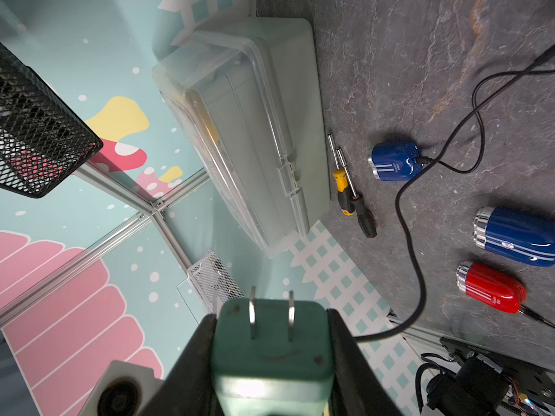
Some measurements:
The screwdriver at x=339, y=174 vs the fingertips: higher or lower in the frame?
higher

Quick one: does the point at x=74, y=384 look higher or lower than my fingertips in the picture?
lower

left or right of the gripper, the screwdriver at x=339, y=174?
right

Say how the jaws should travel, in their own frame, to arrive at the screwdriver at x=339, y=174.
right by 14.0 cm, down by 7.5 cm, forward by 38.1 cm

